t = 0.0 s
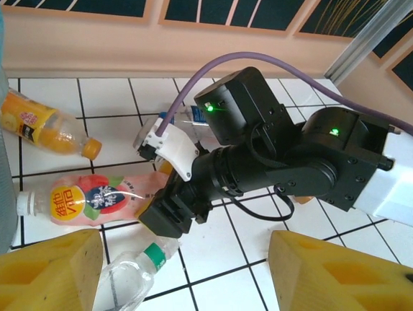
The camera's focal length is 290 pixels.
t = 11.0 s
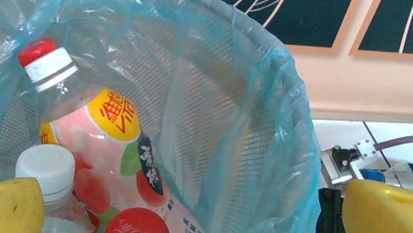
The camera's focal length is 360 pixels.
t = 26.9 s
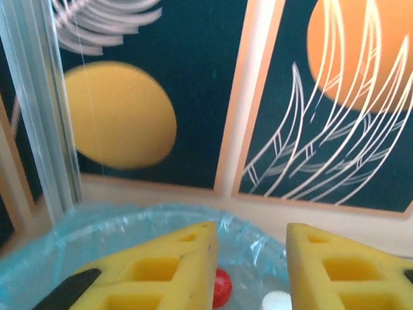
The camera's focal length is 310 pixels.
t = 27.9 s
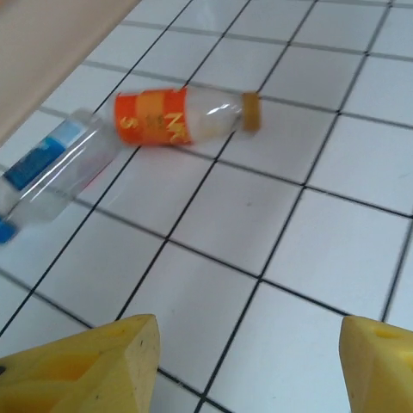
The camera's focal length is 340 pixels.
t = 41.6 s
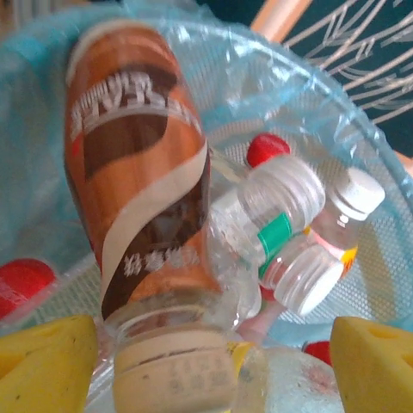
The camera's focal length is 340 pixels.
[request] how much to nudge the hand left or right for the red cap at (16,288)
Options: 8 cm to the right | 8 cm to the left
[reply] 8 cm to the left
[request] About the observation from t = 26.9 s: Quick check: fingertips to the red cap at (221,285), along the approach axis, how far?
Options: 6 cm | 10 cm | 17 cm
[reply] 10 cm
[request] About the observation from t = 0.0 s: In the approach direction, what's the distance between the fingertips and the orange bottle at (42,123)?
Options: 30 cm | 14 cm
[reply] 30 cm
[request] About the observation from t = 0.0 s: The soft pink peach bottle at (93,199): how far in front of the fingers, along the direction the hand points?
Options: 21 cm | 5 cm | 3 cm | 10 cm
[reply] 21 cm
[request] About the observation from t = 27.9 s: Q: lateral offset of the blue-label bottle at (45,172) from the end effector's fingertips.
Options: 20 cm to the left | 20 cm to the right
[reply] 20 cm to the left
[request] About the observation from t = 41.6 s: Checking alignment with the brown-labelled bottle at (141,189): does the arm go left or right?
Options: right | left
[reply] left
